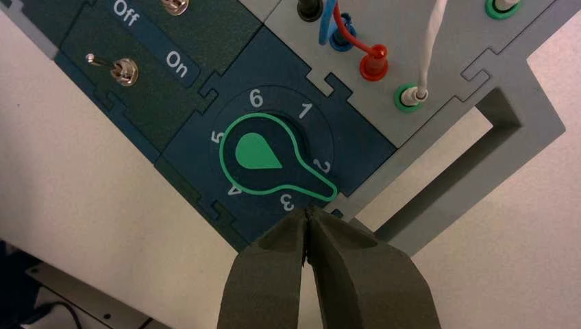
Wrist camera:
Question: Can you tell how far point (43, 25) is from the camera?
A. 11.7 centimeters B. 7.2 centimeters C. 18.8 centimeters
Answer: C

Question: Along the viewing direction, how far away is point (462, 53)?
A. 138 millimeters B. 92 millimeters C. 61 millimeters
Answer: A

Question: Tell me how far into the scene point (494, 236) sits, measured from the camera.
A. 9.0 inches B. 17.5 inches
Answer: A

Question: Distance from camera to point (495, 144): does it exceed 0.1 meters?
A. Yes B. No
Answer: A

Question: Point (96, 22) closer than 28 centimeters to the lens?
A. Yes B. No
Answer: A

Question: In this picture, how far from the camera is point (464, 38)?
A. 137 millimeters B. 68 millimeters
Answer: A

